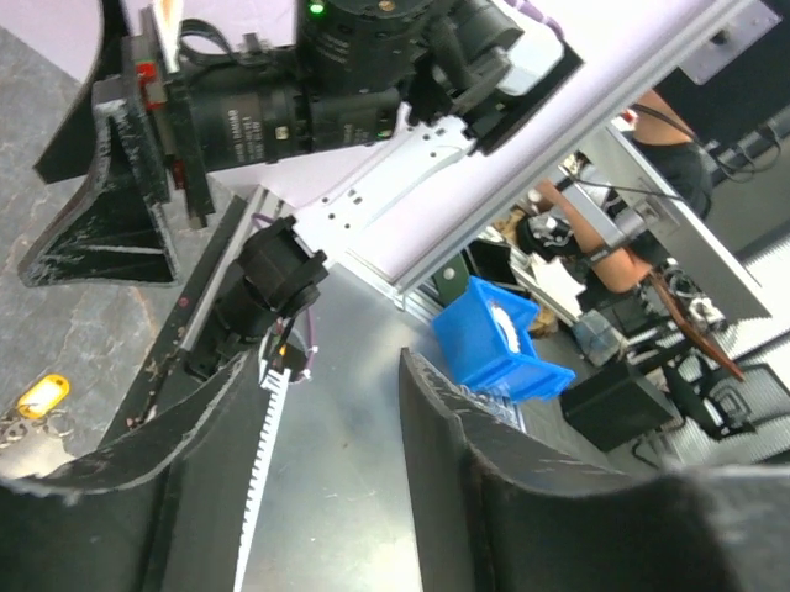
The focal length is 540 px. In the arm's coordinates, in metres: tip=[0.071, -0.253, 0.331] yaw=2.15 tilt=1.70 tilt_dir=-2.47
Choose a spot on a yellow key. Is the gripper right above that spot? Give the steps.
Yellow key: at (42, 396)
Going straight down, the gripper lands: below the image
Gap right in the image ≈ -0.051 m
Gap up in the image ≈ 0.169 m
Image right, in the arm's axes = (cos(yaw), sin(yaw)) = (cos(2.15), sin(2.15)) = (-0.547, 0.837)
Image up, in the arm's axes = (-sin(yaw), cos(yaw)) = (-0.837, -0.547)
Move = gap right × image right + gap up × image up = -0.051 × (-0.547, 0.837) + 0.169 × (-0.837, -0.547) = (-0.114, -0.135) m
New position = tip + move = (0.071, -0.253) + (-0.114, -0.135) = (-0.043, -0.388) m
Distance to move = √((-0.114)² + (-0.135)²) = 0.177 m
Lined up (within 0.02 m)? 0.177 ≥ 0.02, so no
